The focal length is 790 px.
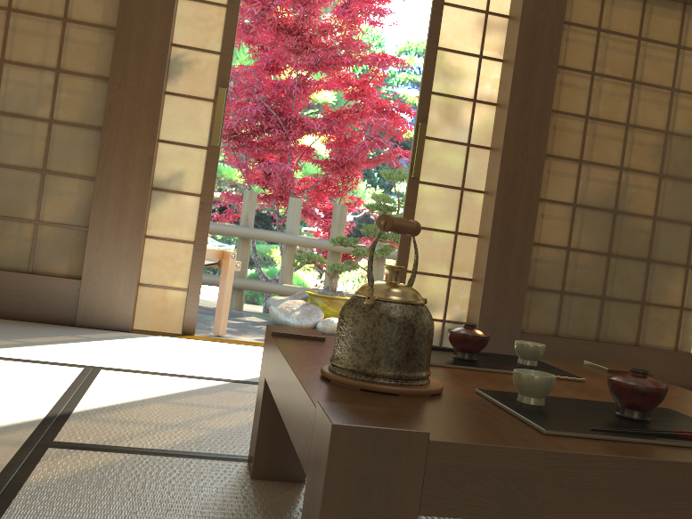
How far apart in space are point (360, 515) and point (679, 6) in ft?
14.3

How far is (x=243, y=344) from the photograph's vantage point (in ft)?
13.4

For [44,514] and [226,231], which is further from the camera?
[226,231]

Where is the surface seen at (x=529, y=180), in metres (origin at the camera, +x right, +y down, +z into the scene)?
(1.00, -0.43, 4.27)

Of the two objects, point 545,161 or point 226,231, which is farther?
point 226,231

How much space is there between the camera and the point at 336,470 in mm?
1000

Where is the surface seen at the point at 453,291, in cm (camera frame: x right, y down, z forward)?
(61, 18, 443)

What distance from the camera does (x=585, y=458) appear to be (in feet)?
3.48

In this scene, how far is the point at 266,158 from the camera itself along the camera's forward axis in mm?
8120

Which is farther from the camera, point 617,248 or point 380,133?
point 380,133

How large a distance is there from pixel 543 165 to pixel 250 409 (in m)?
2.42

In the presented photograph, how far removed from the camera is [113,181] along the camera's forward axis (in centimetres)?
388

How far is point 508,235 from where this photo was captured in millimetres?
4259

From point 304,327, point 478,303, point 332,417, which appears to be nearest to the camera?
point 332,417

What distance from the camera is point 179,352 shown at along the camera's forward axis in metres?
3.50

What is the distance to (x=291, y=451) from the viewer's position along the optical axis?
1.87 m

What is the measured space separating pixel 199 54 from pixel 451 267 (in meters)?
1.77

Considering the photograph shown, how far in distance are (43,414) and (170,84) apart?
233cm

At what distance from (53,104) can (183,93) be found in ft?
2.07

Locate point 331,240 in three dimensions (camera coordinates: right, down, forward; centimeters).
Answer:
(-11, -15, 635)

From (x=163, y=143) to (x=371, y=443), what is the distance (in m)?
3.36

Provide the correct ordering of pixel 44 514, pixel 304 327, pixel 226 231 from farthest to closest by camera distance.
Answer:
pixel 226 231 → pixel 304 327 → pixel 44 514

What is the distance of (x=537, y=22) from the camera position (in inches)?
167
